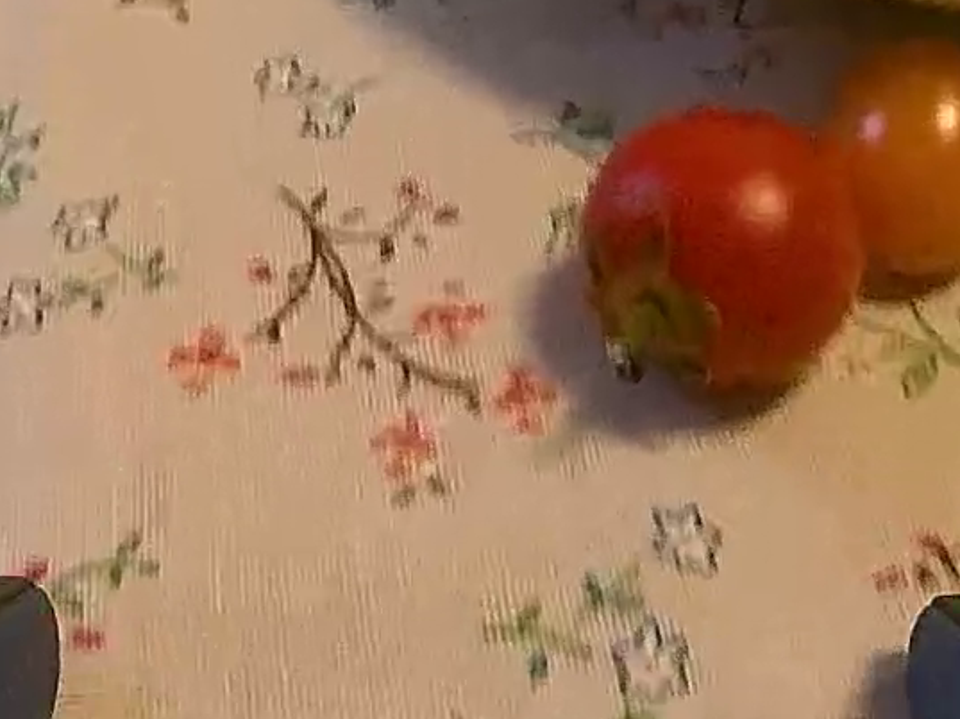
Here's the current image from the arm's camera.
> Is the red tomato at pixel 717,219 too wide for fingers limited to a 17 mm opening? Reply YES or NO.
YES.
> answer left or right: which way must the red tomato at pixel 717,219 move to be horizontally centred in the image?
Left.
